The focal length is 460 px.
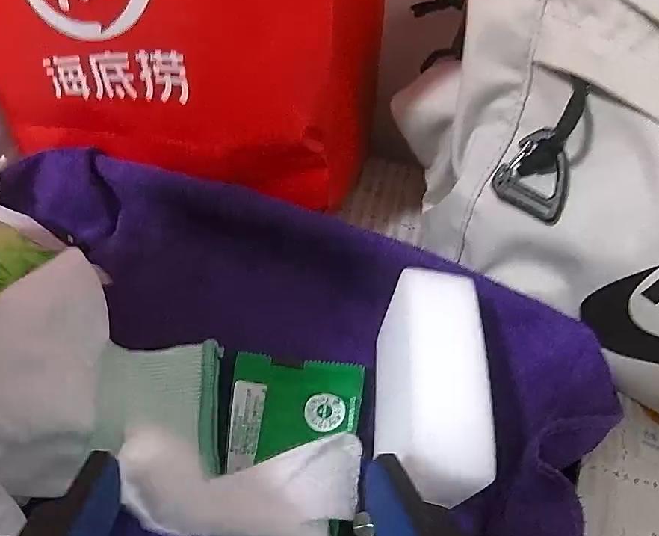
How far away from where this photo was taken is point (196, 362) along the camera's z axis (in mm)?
179

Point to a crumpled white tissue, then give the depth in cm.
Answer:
(257,492), 13.6 cm

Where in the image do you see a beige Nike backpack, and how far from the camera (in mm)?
(608, 170), 164 mm

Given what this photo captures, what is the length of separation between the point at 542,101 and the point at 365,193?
5.40 inches

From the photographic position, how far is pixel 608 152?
163 millimetres

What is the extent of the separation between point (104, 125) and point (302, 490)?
0.215 metres

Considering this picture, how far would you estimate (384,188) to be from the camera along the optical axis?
0.298 m

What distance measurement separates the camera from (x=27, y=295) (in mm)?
131

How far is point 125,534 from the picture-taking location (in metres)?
0.139

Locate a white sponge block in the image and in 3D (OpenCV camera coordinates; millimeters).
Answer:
(436, 380), at (35, 35, 142)

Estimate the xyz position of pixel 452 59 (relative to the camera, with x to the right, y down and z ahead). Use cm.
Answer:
(7.0, -11.4, 22.7)

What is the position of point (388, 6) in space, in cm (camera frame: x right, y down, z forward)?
(4.5, -17.0, 26.3)

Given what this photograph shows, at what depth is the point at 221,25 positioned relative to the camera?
17.2cm

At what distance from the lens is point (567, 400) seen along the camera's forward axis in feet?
0.551

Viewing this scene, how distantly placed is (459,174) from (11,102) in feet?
0.891

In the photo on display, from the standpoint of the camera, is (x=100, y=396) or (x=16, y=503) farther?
(x=100, y=396)

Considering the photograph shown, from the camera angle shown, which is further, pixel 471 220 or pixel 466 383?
pixel 471 220

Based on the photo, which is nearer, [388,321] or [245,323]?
[388,321]

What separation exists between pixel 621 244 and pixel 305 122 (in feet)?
0.477

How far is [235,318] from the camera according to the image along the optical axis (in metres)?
0.211
